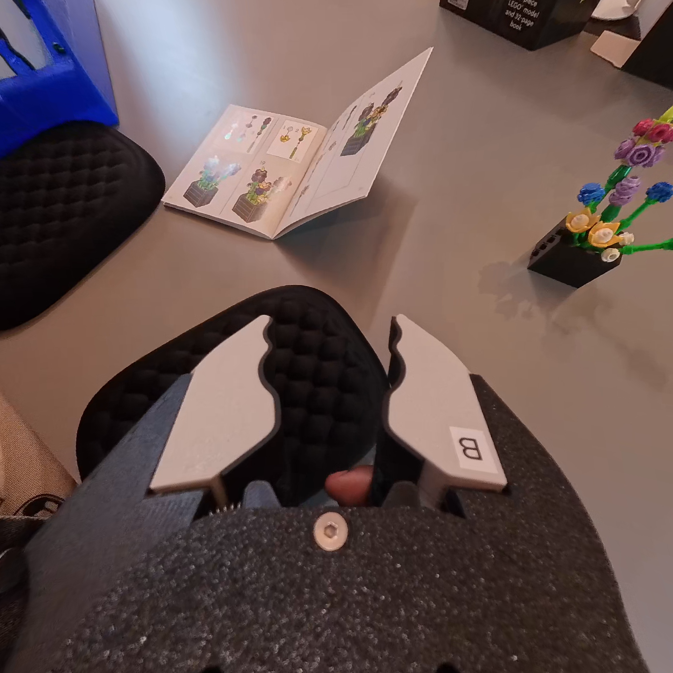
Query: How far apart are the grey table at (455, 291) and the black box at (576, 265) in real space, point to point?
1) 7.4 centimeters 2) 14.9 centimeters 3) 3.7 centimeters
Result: 1)
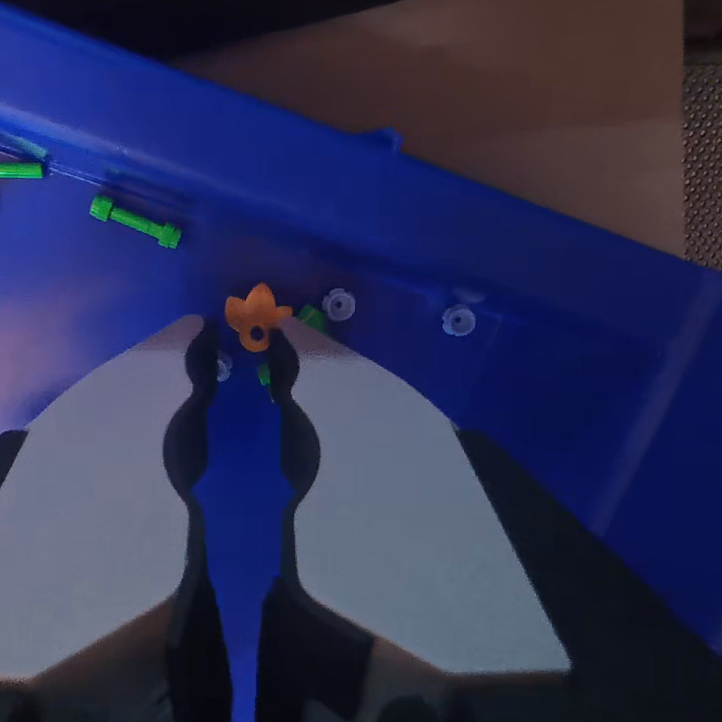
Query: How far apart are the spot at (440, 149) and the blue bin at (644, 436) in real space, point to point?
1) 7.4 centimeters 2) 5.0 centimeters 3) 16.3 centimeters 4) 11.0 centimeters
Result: 1)
